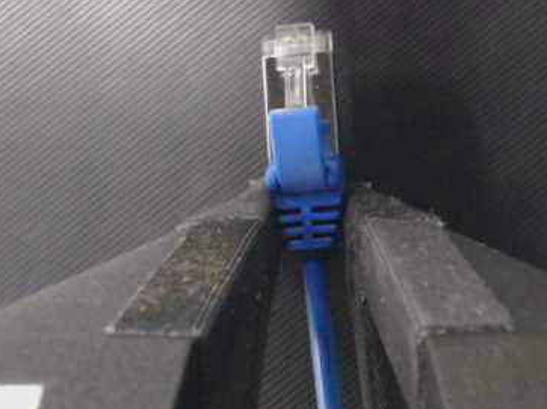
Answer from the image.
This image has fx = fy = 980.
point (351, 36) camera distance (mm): 177
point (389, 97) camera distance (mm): 175
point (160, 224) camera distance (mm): 181
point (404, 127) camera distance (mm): 174
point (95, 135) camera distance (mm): 184
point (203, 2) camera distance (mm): 182
